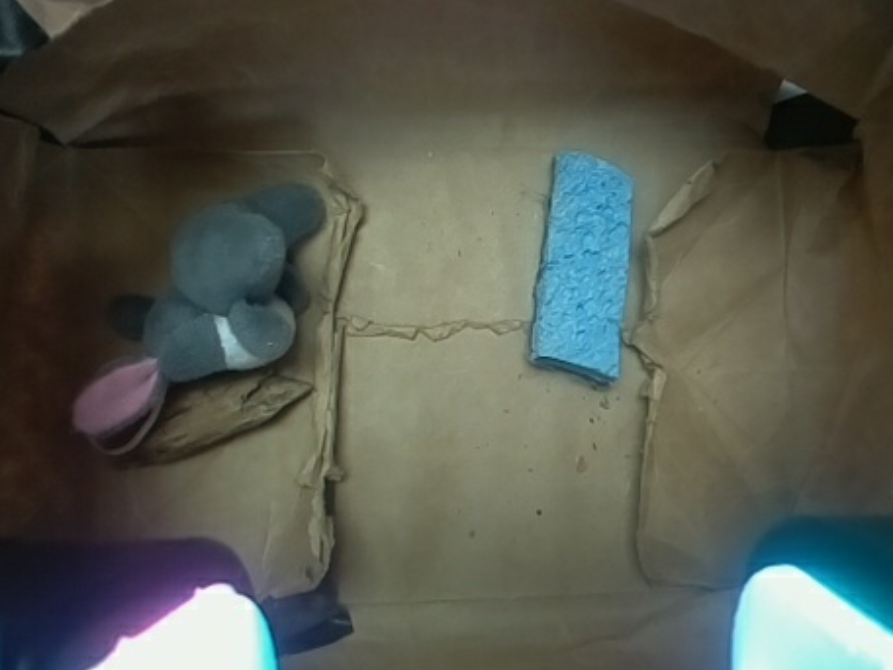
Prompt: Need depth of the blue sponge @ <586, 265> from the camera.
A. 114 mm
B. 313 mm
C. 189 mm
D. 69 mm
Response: C.

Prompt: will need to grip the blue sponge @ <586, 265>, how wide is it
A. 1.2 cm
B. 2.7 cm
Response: B.

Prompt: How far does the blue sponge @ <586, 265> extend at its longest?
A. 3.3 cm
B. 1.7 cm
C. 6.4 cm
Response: C.

